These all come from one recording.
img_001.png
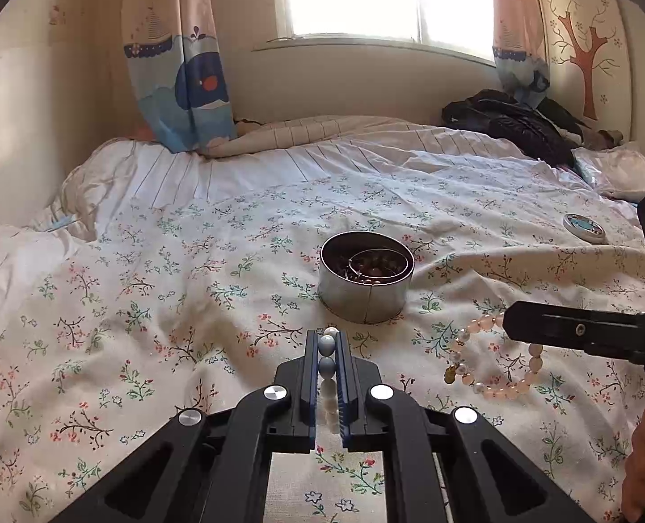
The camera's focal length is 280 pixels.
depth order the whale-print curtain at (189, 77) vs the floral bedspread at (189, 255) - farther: whale-print curtain
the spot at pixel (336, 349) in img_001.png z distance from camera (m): 0.107
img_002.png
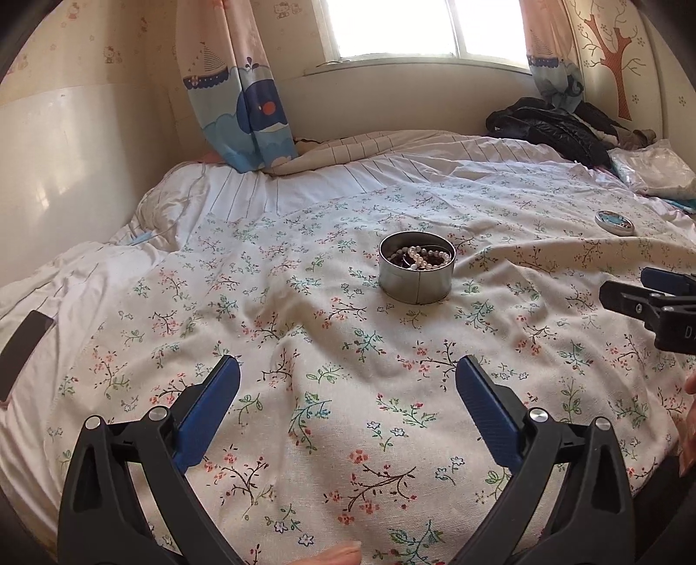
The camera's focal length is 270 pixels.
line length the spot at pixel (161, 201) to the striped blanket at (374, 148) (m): 0.751
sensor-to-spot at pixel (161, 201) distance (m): 0.641
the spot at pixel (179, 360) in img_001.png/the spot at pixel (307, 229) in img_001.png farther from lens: spot at pixel (307, 229) in img_001.png
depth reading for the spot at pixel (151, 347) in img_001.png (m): 0.243
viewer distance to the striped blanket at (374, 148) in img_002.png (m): 0.896
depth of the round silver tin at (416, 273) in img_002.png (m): 0.294
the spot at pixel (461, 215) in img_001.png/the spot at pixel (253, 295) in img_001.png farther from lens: spot at pixel (461, 215) in img_001.png
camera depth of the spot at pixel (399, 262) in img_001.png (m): 0.301
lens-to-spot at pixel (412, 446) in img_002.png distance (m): 0.152
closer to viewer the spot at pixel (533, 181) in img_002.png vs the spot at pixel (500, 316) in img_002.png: spot at pixel (500, 316) in img_002.png
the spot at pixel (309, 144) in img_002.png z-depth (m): 1.012
